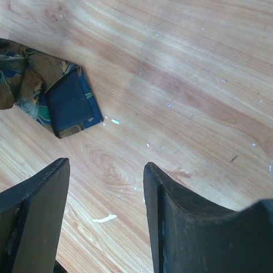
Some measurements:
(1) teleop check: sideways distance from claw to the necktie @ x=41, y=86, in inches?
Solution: 2.9 in to the left
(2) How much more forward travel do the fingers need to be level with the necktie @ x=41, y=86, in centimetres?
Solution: approximately 12.5 cm
